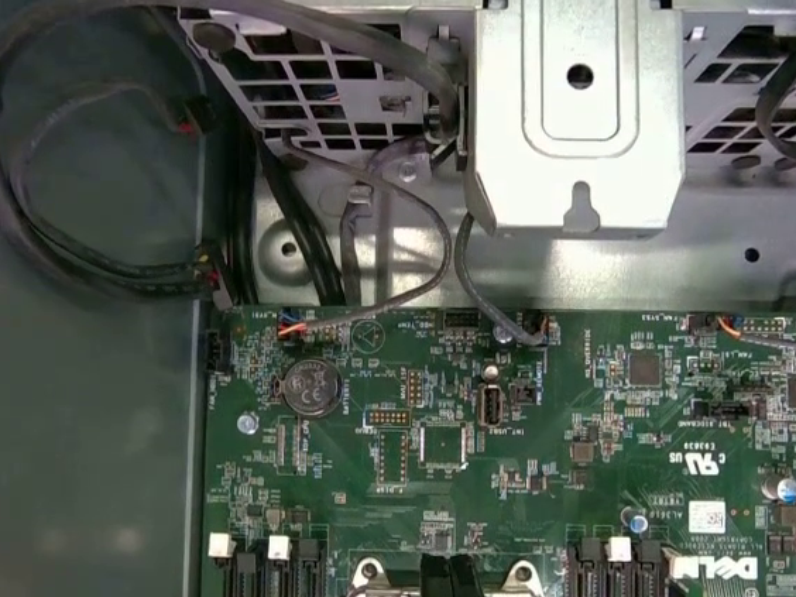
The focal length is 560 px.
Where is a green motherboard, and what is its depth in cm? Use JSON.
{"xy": [586, 425], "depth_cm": 20.4}
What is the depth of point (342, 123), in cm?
19.5
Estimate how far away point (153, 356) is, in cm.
17.5
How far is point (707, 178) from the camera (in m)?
0.22
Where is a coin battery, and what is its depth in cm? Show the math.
Position in the image: (311, 386)
Edge pixels: (291, 408), (335, 365)
Size in the image = √((335 - 291)² + (408 - 365)²) = 62 px
Real size ≈ 2.2 cm
Depth = focal length × real size / size in the image = 560 × 2.2 / 62 = 19.9 cm
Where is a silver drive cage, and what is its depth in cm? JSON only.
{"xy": [572, 119], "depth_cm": 12.7}
